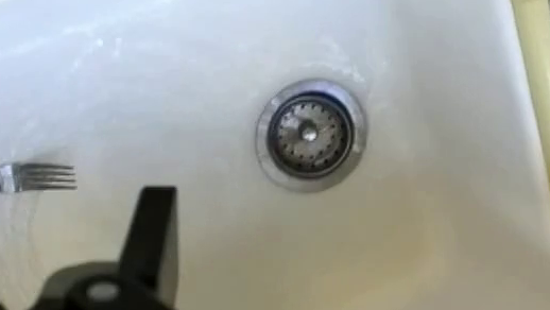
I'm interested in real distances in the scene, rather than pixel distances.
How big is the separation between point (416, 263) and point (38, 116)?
405 millimetres

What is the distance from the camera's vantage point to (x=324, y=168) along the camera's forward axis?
2.492ft

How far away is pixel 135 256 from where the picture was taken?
0.420ft

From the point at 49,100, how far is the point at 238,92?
169mm

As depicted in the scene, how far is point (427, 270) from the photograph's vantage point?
2.660ft

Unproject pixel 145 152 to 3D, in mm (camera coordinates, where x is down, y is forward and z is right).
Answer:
(-3, 707, -119)

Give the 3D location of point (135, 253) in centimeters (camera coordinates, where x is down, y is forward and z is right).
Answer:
(1.6, 12.9, -2.3)

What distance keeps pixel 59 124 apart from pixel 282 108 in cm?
20.5

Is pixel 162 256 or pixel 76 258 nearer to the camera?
pixel 162 256

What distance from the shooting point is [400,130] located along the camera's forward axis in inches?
30.32

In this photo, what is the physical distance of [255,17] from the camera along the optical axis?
2.295 feet

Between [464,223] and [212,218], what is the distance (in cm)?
24.9

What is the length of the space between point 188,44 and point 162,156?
0.106 metres

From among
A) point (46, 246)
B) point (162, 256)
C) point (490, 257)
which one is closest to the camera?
point (162, 256)

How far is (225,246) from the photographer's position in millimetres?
753

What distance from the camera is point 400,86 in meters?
0.755

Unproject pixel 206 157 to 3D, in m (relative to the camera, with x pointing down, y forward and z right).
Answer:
(0.002, 0.724, -0.065)

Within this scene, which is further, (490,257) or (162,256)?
(490,257)

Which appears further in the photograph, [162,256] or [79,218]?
[79,218]

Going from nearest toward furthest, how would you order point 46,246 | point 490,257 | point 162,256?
point 162,256 < point 46,246 < point 490,257

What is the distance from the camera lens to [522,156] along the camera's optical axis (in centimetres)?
65.6

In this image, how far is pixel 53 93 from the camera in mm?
670

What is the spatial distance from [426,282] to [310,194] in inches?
6.21
